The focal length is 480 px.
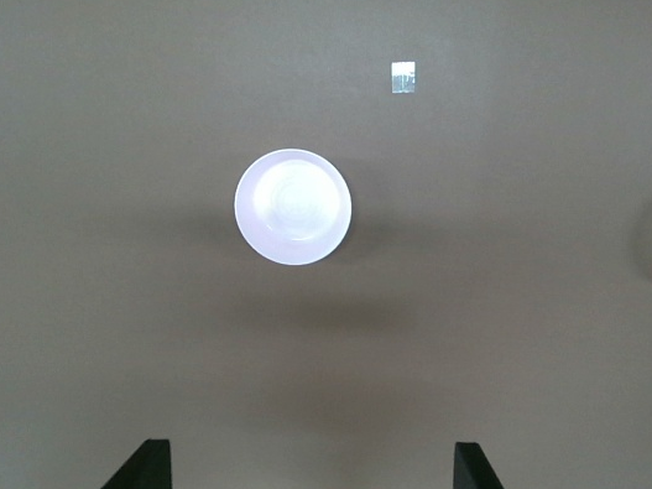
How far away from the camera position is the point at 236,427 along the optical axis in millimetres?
615

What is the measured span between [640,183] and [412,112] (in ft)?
0.89

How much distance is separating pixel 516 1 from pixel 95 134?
458 mm

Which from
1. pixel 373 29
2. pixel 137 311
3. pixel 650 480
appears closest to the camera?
pixel 373 29

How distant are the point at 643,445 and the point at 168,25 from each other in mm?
768

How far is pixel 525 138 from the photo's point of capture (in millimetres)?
515

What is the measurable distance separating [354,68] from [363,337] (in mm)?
304

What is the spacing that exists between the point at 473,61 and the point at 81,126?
42.0 centimetres

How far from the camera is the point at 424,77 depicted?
1.654ft

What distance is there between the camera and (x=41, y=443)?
629 mm

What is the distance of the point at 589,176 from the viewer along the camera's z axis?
0.52 m

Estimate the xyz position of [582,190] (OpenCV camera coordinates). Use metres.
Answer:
(0.287, -0.061, 0.527)

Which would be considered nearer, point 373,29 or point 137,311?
point 373,29

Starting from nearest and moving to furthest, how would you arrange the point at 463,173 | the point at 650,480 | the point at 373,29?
the point at 373,29, the point at 463,173, the point at 650,480

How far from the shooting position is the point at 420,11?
0.49 meters

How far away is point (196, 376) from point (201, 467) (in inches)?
5.39

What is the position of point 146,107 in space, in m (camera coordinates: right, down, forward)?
(-0.189, -0.145, 0.520)

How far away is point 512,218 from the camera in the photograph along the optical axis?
0.54m

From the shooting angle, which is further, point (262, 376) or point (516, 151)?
point (262, 376)

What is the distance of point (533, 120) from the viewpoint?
1.676ft

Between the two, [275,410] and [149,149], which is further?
[275,410]

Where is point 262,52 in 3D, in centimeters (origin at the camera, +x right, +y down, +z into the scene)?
(-6.4, -19.6, 50.3)

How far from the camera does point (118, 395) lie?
60.8 cm
